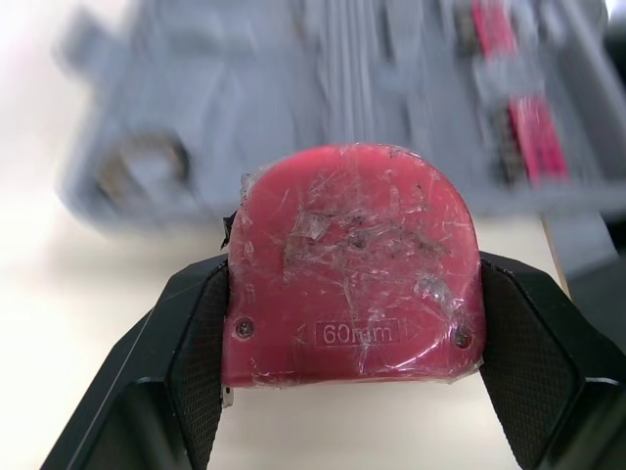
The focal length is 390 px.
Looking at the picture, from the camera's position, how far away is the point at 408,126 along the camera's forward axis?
18.5cm

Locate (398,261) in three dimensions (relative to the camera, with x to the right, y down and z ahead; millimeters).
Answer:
(19, 6, 84)

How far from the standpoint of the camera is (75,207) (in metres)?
0.167

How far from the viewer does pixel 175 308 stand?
0.072 metres

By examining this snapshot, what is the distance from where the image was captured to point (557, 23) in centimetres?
20.5

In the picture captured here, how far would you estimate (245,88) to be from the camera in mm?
210

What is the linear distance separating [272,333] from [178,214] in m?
0.100

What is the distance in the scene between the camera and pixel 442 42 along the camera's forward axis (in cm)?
20.9

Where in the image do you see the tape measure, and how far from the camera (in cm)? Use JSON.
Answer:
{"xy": [356, 283], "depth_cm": 8.2}

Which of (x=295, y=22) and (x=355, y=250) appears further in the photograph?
(x=295, y=22)

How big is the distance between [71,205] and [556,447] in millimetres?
187

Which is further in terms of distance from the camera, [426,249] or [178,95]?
[178,95]

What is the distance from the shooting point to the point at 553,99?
7.41 inches

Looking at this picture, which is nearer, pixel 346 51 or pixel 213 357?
pixel 213 357

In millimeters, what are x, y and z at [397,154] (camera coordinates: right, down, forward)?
(21, -19, 94)

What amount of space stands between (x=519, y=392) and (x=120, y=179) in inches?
7.03

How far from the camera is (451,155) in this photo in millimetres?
178

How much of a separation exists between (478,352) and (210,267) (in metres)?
0.062
